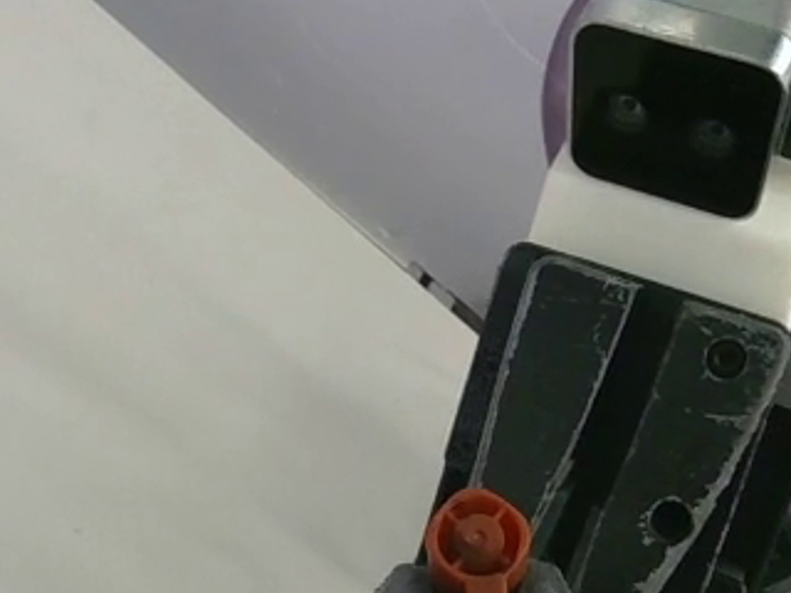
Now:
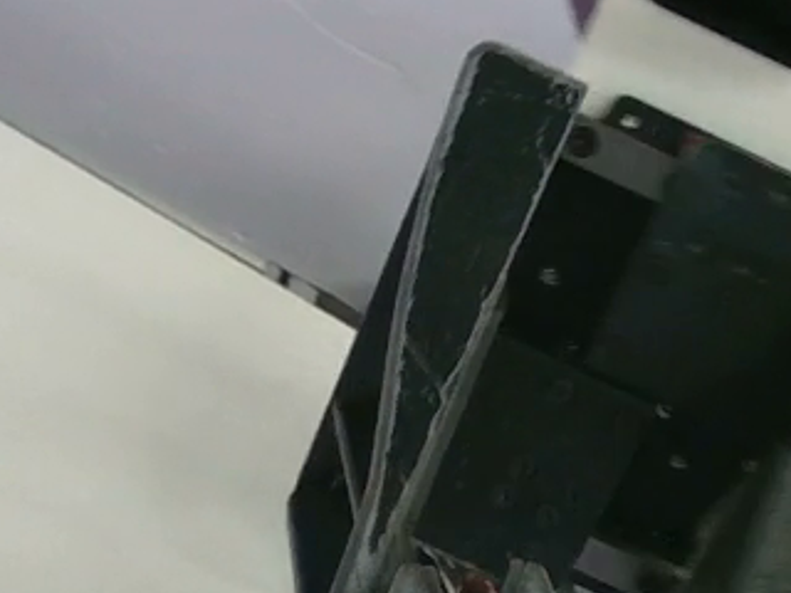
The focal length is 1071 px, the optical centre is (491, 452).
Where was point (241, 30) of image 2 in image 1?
[431, 28]
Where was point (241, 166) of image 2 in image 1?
[402, 163]
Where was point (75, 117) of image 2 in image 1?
[250, 88]
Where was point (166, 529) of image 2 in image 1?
[285, 509]
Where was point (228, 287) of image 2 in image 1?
[373, 280]
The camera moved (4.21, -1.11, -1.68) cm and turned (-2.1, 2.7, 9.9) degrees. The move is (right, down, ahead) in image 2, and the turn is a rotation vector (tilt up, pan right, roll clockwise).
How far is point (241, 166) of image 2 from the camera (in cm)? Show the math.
Match in image 1: (402, 163)
Lens distortion: small
Without the rotation = (402, 163) rotated by (2.1, -2.7, -9.9) degrees = (297, 143)
Disparity in x = 297 - 241 = 56 px
Pixels from centre = 297 - 491 = -194 px
Depth = (focal length × move right - pixels from centre × move ahead) / disparity = (1071 × 4.21 - (-194) × (-1.68)) / 56 = (4508.91 - 325.92) / 56 = 4182.99 / 56 = 74.7 cm
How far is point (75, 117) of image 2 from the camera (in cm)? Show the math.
Match in image 1: (250, 88)
Lens distortion: small
Without the rotation = (250, 88) rotated by (2.1, -2.7, -9.9) degrees = (129, 91)
Disparity in x = 129 - 75 = 54 px
Pixels from centre = 129 - 491 = -362 px
Depth = (focal length × move right - pixels from centre × move ahead) / disparity = (1071 × 4.21 - (-362) × (-1.68)) / 54 = (4508.91 - 608.16) / 54 = 3900.75 / 54 = 72.2 cm
